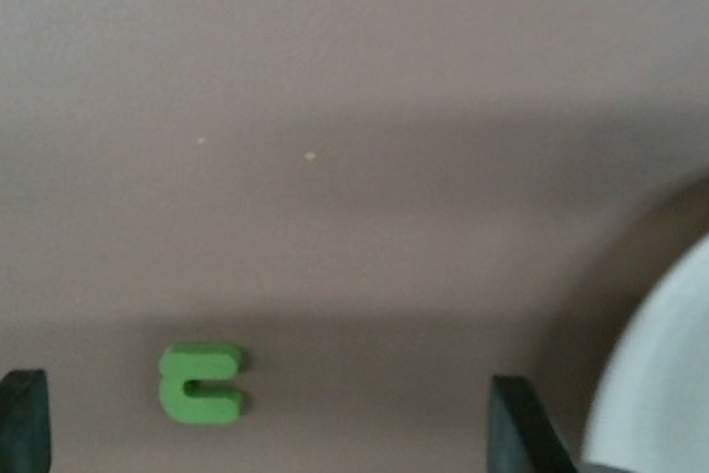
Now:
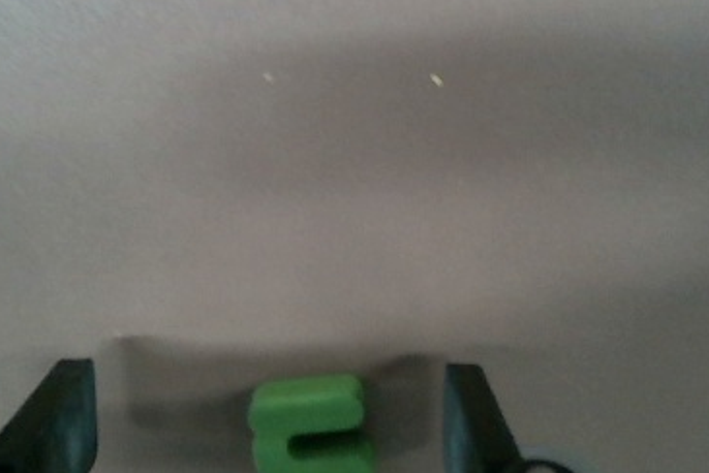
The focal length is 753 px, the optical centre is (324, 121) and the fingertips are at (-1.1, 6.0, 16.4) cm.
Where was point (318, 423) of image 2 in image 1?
[205, 374]
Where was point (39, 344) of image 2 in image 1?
[21, 302]
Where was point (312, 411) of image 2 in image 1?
[203, 365]
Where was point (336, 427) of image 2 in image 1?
[217, 377]
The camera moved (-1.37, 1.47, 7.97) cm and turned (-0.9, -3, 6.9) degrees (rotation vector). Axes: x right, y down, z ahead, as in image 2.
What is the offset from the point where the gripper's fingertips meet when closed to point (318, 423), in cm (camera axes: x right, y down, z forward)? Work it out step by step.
Match in image 1: (205, 374)
Lens distortion: small
Without the rotation = (205, 374) rotated by (0.9, 3, -6.9) degrees = (276, 369)
Disparity in y = 369 − 423 = -54 px
Pixels from centre = 369 − 121 = 248 px
Depth = (focal length × move down − pixels from centre × move ahead) ÷ disparity = (753 × 1.47 − 248 × 7.97) ÷ (-54) = (1106.91 − 1976.56) ÷ (-54) = -869.65 ÷ (-54) = 16.1 cm
Right of the camera = (x − centre x) × depth ÷ focal length = (318 − 324) × 16.1 ÷ 753 = -0.1 cm
Down from the camera = (y − centre y) × depth ÷ focal length = (423 − 121) × 16.1 ÷ 753 = 6.5 cm
From the fingertips = (right, down, depth) − fingertips = (-0.1, 6.5, 16.1) − (-1.1, 6.0, 16.4) = (1.0, 0.5, -0.3) cm
Would closing now pinch that exact spot? yes
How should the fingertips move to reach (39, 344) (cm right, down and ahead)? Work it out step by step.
Match in image 1: (21, 302)
Lens distortion: small
Without the rotation = (21, 302) rotated by (0.9, 3, -6.9) degrees = (89, 318)
Disparity in x = 89 − 39 = 50 px
Pixels from centre = 89 − 324 = -235 px
Depth = (focal length × move right − pixels from centre × move ahead) ÷ disparity = (753 × (-1.37) − (-235) × 7.97) ÷ 50 = (-1031.61 − (-1872.95)) ÷ 50 = 841.34 ÷ 50 = 16.8 cm
Right of the camera = (x − centre x) × depth ÷ focal length = (39 − 324) × 16.8 ÷ 753 = -6.4 cm
Down from the camera = (y − centre y) × depth ÷ focal length = (344 − 121) × 16.8 ÷ 753 = 5.0 cm
From the fingertips = (right, down, depth) − fingertips = (-6.4, 5.0, 16.8) − (-1.1, 6.0, 16.4) = (-5.3, -1.0, 0.4) cm
Would closing now pinch that exact spot? no
